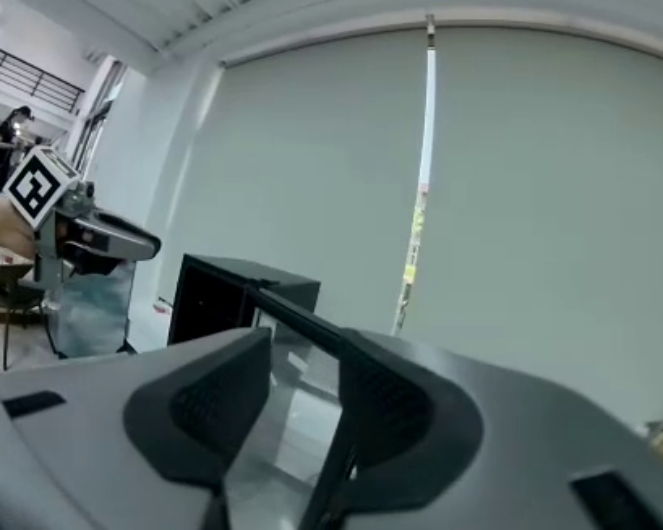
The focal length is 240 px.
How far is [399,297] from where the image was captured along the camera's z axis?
3.622ft

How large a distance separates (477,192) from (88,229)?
4.004ft

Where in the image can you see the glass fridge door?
(276,477)

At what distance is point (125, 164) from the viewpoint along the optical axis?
178.3 centimetres

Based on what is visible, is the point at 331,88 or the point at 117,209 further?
the point at 117,209

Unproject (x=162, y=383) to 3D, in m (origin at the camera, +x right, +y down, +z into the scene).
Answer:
(-0.052, 0.041, 0.067)

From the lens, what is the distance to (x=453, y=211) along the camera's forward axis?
100.9cm

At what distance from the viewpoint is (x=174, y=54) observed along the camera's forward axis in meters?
1.560

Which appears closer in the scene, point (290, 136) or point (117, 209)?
point (290, 136)

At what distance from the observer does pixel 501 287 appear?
94.0 cm

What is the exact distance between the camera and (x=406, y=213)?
1088 mm

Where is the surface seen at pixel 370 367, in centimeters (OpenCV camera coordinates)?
(1.4, 3.7, 8.9)

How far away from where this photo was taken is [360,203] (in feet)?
3.820

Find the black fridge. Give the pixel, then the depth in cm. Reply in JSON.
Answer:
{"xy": [216, 290], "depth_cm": 88.7}

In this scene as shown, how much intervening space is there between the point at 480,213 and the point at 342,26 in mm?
1411

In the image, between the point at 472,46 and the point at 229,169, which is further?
the point at 229,169

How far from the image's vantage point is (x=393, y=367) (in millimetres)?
80

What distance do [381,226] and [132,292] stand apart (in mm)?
1845

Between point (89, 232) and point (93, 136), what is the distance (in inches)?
246.57
